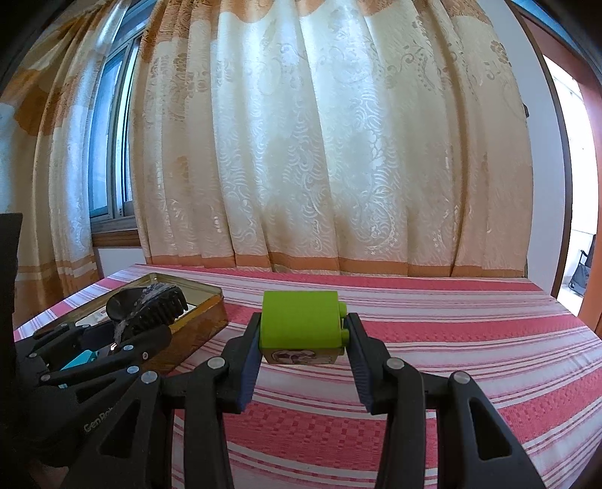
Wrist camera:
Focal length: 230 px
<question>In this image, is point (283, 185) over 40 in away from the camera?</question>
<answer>no</answer>
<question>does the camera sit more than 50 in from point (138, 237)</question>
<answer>no</answer>
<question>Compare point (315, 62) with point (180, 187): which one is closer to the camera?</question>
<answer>point (315, 62)</answer>
